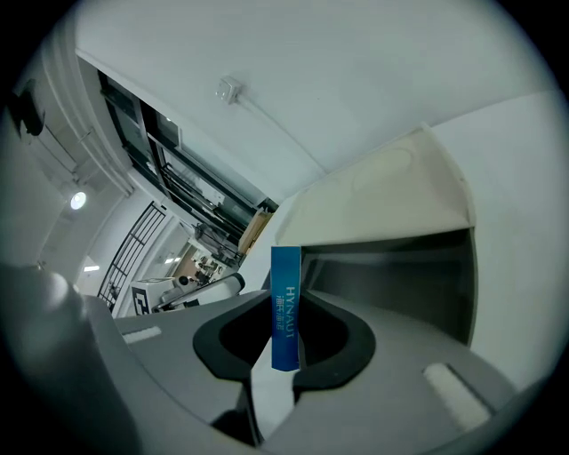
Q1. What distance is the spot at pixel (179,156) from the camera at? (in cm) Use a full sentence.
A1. The spot at pixel (179,156) appears at a camera distance of 136.6 cm.

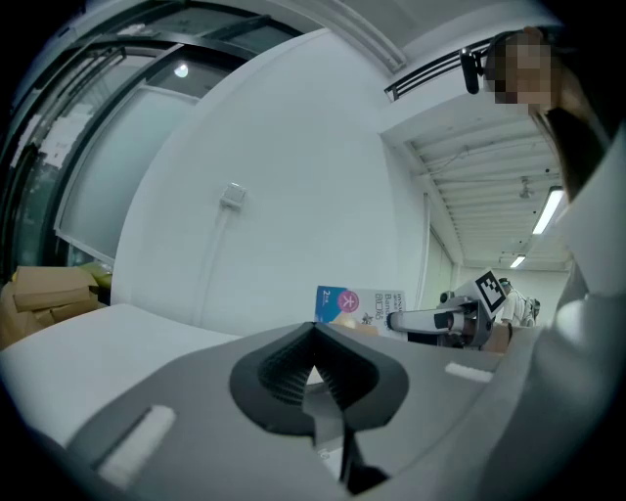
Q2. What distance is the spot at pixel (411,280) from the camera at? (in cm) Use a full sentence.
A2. The spot at pixel (411,280) appears at a camera distance of 135.0 cm.

